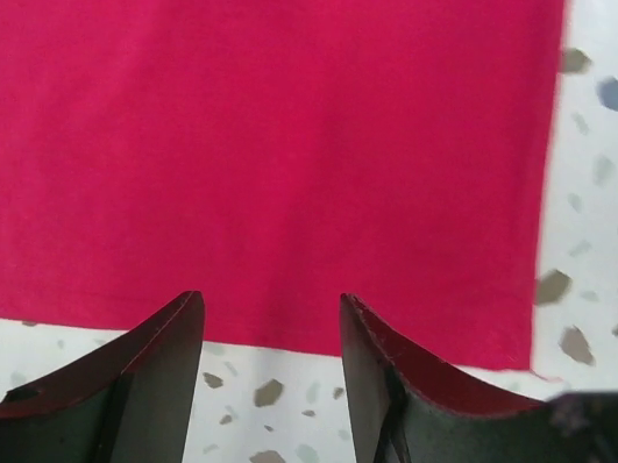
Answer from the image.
**Say whether the speckled desk at (x=602, y=177) is located less than 9.9 centimeters from the camera that shot this. True or false?**
false

**What's the distance to the point at (x=573, y=280) from the camera position, in centimeters? Leave out the unit.**
23

**Farther one, the point at (x=137, y=377) or the point at (x=80, y=287)?**
point at (x=80, y=287)

